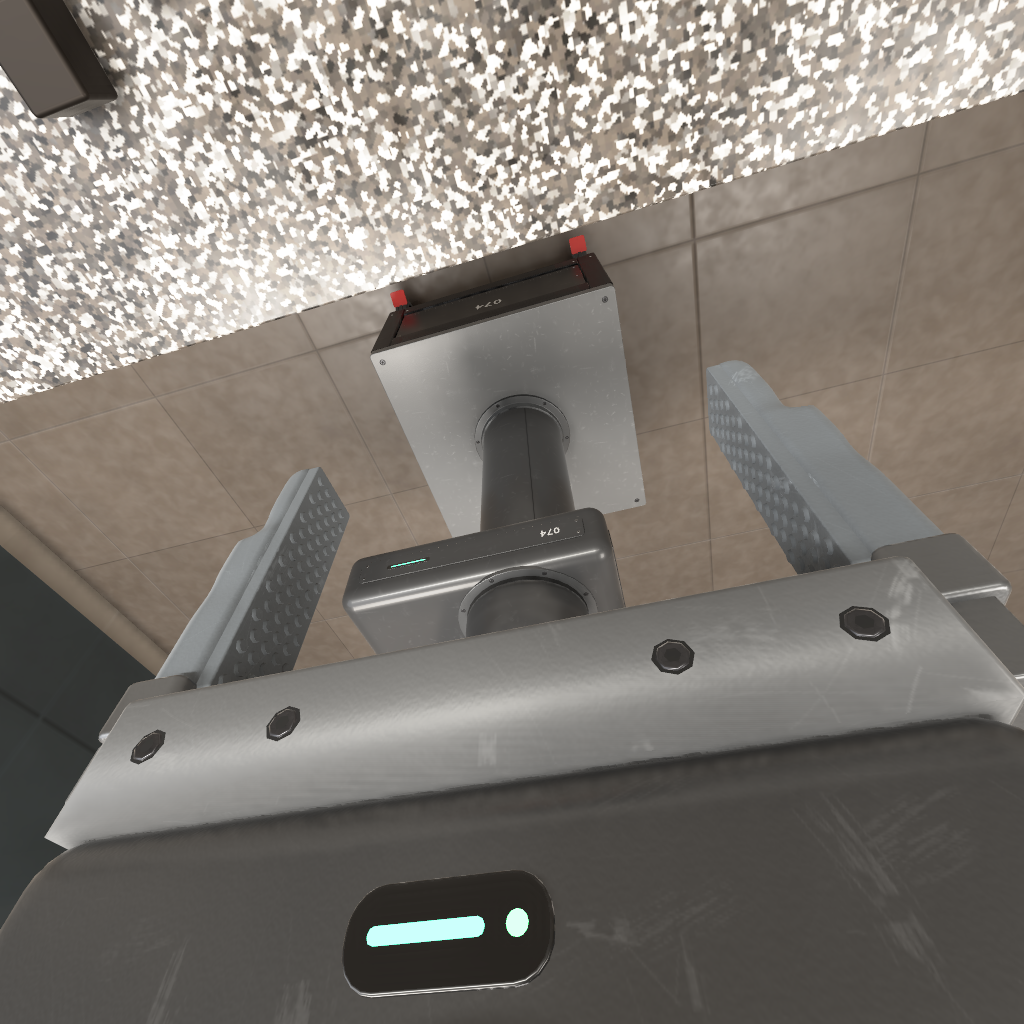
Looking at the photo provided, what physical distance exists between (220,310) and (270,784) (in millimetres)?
407

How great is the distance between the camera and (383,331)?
3.511ft

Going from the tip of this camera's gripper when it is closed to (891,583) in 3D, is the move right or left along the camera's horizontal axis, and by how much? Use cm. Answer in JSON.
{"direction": "right", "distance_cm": 4.4}

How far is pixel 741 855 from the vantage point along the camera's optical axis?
0.044 meters

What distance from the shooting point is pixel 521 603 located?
58.0 cm

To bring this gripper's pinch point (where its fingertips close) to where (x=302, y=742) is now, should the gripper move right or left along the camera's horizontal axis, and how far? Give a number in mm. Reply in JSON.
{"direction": "left", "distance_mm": 26}

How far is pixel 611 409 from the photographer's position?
3.478 feet

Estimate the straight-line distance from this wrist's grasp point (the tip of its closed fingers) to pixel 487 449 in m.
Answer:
0.841

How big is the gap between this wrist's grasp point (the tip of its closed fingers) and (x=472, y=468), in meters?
0.994

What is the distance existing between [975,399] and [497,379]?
1.313 metres

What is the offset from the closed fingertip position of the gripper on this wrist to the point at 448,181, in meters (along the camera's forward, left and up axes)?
(0.182, 0.040, 0.191)

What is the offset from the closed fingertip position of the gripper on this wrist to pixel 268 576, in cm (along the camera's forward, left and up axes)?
(-3.2, 5.6, -3.3)

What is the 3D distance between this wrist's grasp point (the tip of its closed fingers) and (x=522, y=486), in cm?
67.4

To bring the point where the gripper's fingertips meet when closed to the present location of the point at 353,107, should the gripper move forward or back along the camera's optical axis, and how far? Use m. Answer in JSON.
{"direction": "forward", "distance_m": 0.158}

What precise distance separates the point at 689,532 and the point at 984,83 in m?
1.421

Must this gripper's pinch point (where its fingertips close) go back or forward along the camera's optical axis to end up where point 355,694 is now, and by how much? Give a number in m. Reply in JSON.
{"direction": "back", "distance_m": 0.084}

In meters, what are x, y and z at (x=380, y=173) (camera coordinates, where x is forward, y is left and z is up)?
(0.332, 0.082, 0.212)

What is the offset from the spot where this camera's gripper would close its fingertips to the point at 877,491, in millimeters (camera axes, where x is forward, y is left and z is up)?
(-65, -62, -15)

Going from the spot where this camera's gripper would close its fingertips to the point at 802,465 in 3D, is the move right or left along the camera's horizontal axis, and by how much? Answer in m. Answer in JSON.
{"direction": "right", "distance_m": 0.055}

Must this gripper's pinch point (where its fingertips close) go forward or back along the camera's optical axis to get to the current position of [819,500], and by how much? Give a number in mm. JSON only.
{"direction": "back", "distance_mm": 62}
